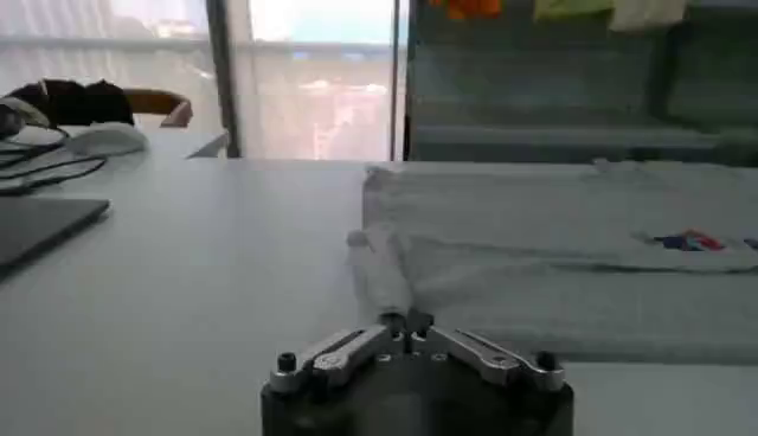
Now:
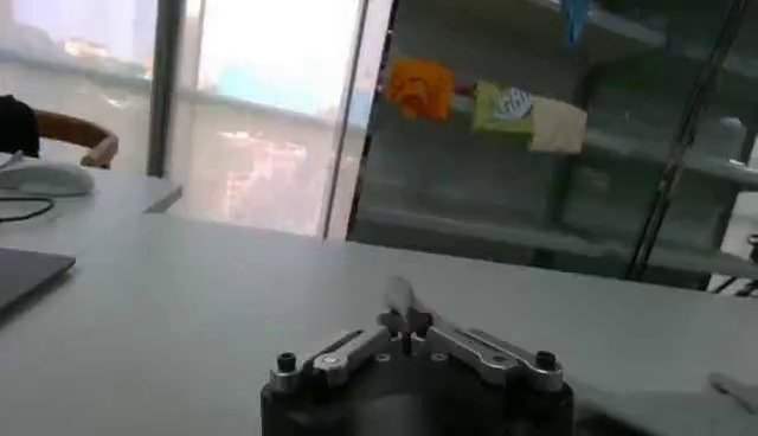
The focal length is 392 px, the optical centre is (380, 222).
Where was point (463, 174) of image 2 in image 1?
[536, 78]
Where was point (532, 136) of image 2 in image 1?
[612, 12]
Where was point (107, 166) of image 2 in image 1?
[184, 127]
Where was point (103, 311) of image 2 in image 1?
[126, 241]
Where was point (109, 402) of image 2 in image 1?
[110, 311]
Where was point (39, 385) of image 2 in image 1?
[60, 299]
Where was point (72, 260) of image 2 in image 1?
[105, 203]
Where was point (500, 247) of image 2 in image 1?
[587, 154]
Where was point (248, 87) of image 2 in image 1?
[296, 26]
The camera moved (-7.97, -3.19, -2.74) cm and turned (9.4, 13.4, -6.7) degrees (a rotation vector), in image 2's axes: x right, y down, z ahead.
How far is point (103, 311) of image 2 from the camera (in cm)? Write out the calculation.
In image 1: (126, 241)
Lens distortion: small
Corrected for the turn = (126, 241) rotated by (-9.4, -13.4, 6.7) degrees = (-42, 275)
Disparity in x = -42 - 103 = -145 px
Pixels from centre = -42 - 380 = -422 px
Depth = (focal length × move right - pixels from centre × move ahead) / disparity = (392 × (-7.97) - (-422) × (-2.74)) / (-145) = (-3124.24 - 1156.28) / (-145) = -4280.52 / (-145) = 29.5 cm
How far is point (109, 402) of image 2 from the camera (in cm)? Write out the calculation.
In image 1: (110, 311)
Lens distortion: small
Corrected for the turn = (110, 311) rotated by (-9.4, -13.4, 6.7) degrees = (-93, 364)
Disparity in x = -93 - 109 = -202 px
Pixels from centre = -93 - 380 = -473 px
Depth = (focal length × move right - pixels from centre × move ahead) / disparity = (392 × (-7.97) - (-473) × (-2.74)) / (-202) = (-3124.24 - 1296.02) / (-202) = -4420.26 / (-202) = 21.9 cm
